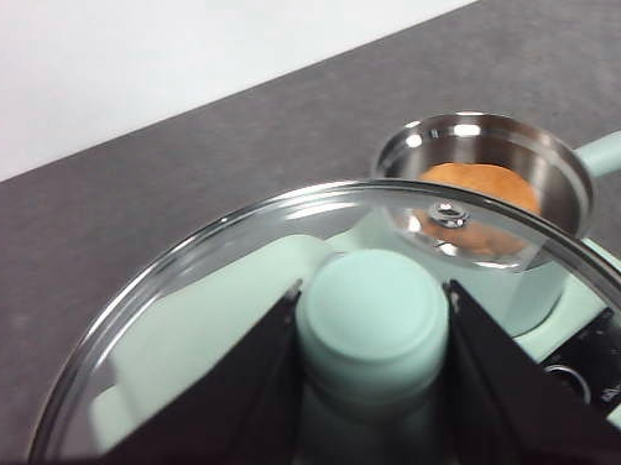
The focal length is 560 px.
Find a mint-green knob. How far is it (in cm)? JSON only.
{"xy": [372, 319], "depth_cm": 10.6}
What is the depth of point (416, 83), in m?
0.749
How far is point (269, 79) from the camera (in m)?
0.757
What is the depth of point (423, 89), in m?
0.739
